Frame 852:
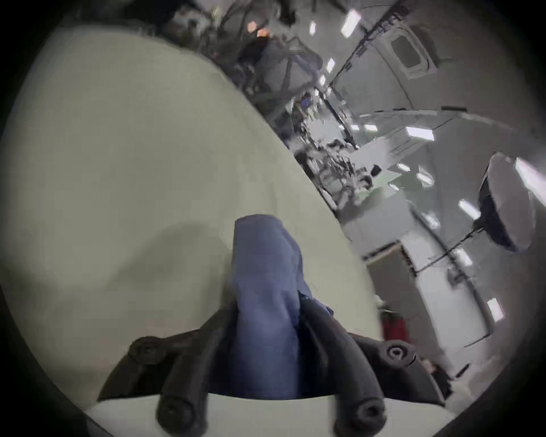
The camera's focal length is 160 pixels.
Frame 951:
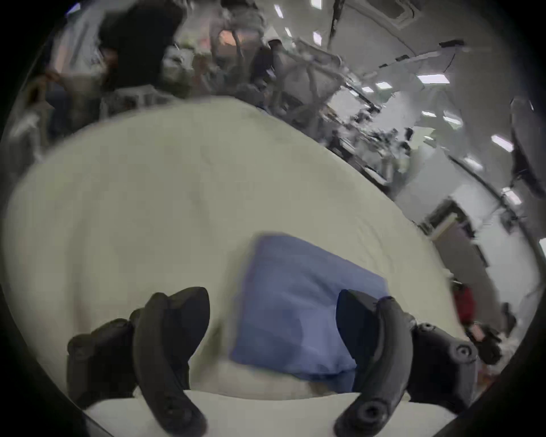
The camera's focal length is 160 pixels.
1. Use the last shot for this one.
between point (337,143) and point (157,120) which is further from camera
point (337,143)
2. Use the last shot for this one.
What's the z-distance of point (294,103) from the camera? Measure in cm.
93.0
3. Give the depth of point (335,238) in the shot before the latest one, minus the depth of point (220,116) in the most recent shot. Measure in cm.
21.6
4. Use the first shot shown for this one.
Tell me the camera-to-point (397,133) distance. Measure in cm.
421.5
